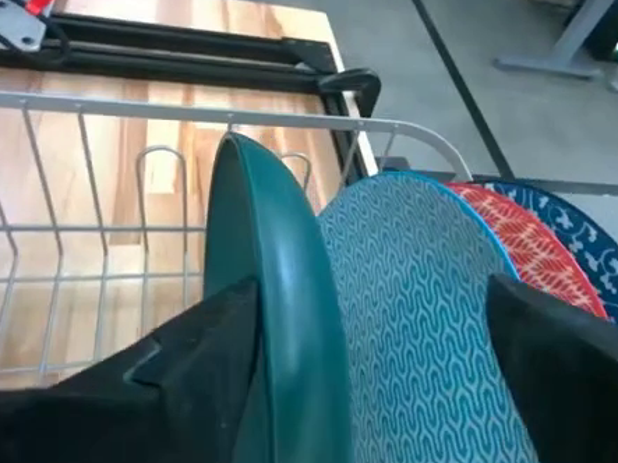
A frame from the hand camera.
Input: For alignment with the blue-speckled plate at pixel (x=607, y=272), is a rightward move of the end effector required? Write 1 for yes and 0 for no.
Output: 1
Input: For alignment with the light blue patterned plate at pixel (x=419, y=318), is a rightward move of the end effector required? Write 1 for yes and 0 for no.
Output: 1
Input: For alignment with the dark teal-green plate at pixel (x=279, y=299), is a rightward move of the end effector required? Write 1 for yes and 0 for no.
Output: 0
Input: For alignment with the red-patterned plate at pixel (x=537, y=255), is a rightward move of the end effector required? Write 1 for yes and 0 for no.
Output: 1
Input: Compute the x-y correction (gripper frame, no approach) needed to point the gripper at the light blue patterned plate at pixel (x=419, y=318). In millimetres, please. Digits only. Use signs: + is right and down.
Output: [22, 59]
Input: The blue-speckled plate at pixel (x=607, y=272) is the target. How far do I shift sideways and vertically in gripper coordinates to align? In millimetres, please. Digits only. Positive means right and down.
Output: [94, 28]
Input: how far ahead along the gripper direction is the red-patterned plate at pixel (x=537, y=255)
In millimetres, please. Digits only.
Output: 65
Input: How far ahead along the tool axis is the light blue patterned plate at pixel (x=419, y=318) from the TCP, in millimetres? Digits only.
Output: 82
